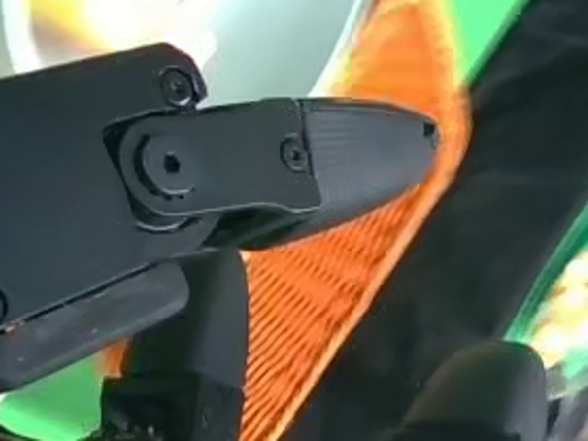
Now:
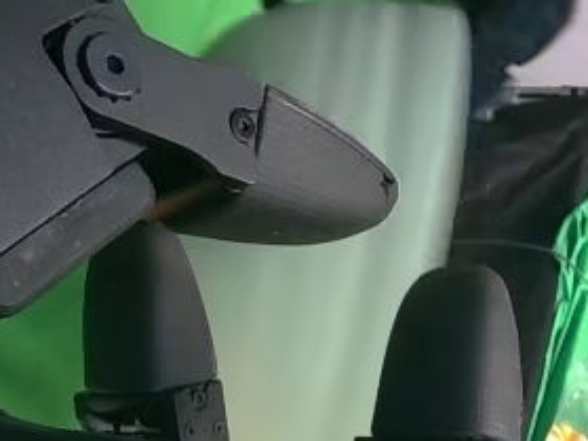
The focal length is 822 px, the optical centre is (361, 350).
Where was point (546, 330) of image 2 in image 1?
out of view
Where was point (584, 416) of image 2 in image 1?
out of view
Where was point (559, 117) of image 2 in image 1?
out of view
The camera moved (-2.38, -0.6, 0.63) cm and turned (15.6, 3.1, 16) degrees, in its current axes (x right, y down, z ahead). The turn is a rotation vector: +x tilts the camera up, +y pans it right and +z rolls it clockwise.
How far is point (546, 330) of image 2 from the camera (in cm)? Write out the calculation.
Same point in image 1: out of view, so can't triangulate
Depth ≈ 103.4 cm
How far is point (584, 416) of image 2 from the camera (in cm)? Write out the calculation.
Same point in image 1: out of view, so can't triangulate
Depth ≈ 106.4 cm
